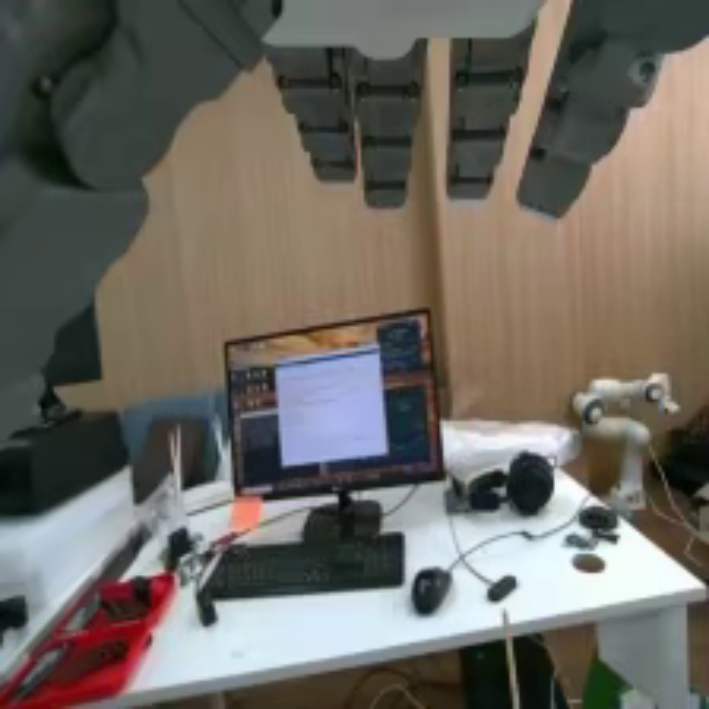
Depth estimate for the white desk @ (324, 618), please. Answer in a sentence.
The range from the camera to the white desk @ (324, 618) is 0.81 m.
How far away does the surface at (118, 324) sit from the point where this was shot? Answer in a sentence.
From the viewpoint of this photo, the surface at (118, 324) is 2.61 m away.
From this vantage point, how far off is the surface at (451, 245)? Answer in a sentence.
From the lens, the surface at (451, 245) is about 2.51 m away.
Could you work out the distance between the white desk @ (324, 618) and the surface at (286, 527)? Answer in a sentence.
Going straight from the white desk @ (324, 618) to the surface at (286, 527) covers 0.36 m.
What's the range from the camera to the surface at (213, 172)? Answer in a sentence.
The surface at (213, 172) is at a depth of 2.61 m.
